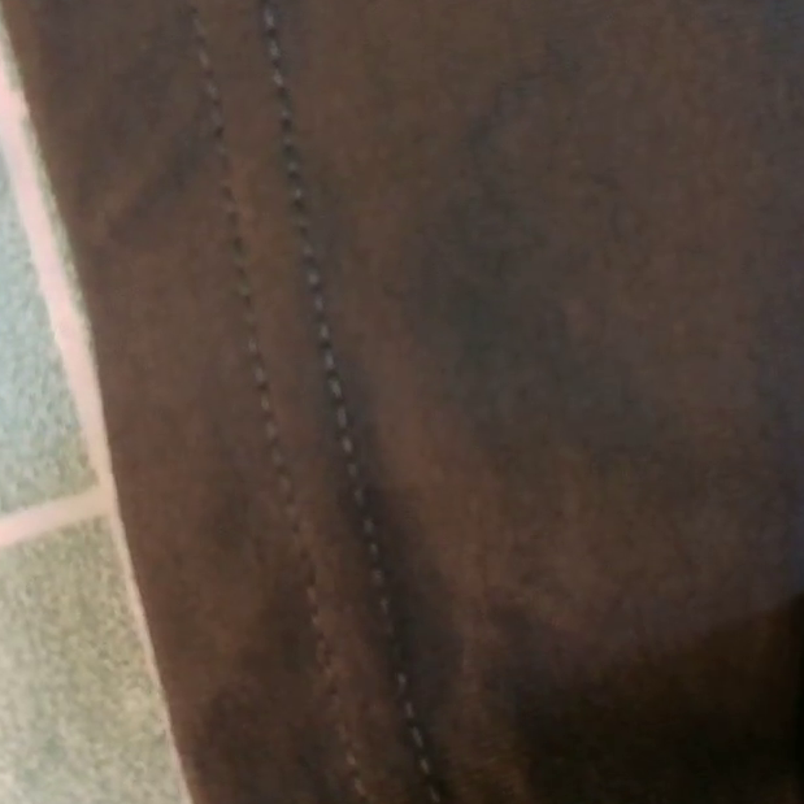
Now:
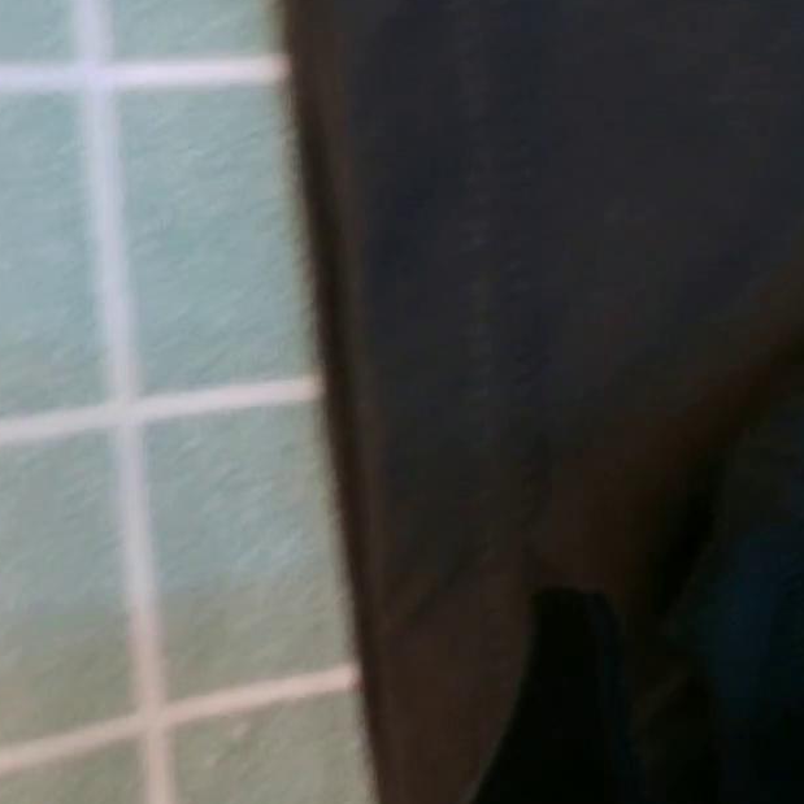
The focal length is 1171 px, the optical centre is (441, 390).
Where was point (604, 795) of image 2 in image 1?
on the gripper
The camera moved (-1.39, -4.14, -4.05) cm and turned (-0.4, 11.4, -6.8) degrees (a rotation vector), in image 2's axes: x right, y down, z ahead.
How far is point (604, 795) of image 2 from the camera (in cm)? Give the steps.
Same point in image 1: it moves with the camera, so can't triangulate
Depth ≈ 8.4 cm
